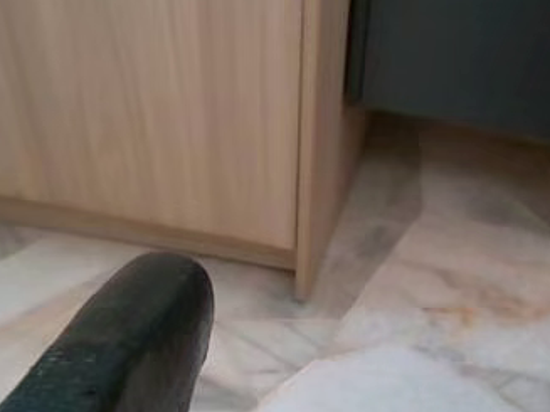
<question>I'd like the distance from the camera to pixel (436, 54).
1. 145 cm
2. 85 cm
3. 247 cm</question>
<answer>2</answer>
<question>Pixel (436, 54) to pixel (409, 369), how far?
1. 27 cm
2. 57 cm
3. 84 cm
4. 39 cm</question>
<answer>4</answer>
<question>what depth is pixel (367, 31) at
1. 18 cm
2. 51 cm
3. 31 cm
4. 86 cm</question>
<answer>4</answer>
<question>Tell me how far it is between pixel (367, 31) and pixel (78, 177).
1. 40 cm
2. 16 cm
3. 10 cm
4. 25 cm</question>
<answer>1</answer>
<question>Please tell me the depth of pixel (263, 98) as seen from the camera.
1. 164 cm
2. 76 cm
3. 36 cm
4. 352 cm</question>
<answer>2</answer>
